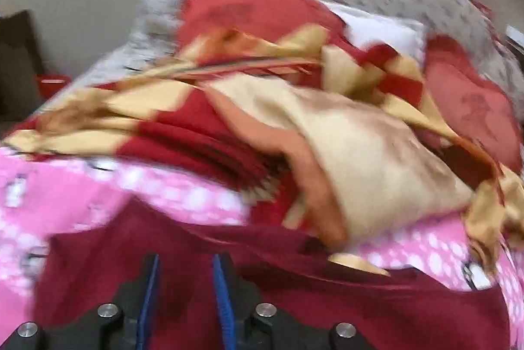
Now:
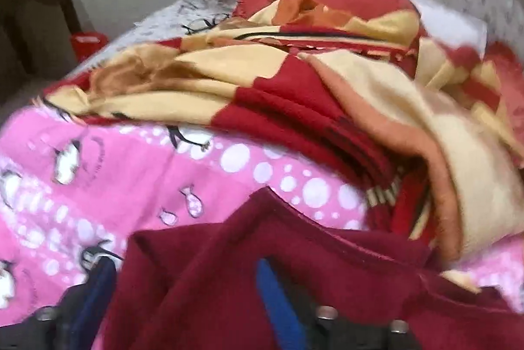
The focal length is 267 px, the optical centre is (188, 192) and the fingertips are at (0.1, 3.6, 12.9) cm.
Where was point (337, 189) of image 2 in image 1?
[215, 193]
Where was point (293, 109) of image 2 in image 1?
[180, 134]
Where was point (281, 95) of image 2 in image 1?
[173, 124]
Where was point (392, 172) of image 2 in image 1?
[265, 172]
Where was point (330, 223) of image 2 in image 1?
[205, 221]
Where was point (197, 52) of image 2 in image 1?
[123, 94]
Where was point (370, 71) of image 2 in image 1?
[256, 88]
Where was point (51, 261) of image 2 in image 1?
[2, 268]
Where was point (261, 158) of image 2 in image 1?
[152, 176]
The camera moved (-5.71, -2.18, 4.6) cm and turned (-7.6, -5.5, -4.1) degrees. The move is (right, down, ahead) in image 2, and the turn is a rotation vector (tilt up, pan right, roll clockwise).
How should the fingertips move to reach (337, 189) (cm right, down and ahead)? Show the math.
In image 1: (215, 193)
Lens distortion: too large to triangulate
Depth by eye ~ 16.0 cm
Right of the camera ~ 10.1 cm
Down from the camera ~ -0.2 cm
From the fingertips = (right, down, depth) - fingertips = (10.1, -0.2, 16.0) - (0.1, 3.6, 12.9) = (10.0, -3.8, 3.1) cm
If I closed now, would that point be between the fingertips? no
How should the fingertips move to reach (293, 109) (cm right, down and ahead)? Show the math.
In image 1: (180, 134)
Lens distortion: too large to triangulate
Depth by eye ~ 16.8 cm
Right of the camera ~ 7.3 cm
Down from the camera ~ -5.7 cm
From the fingertips = (right, down, depth) - fingertips = (7.3, -5.7, 16.8) - (0.1, 3.6, 12.9) = (7.2, -9.3, 3.9) cm
If I closed now, would that point be between the fingertips? no
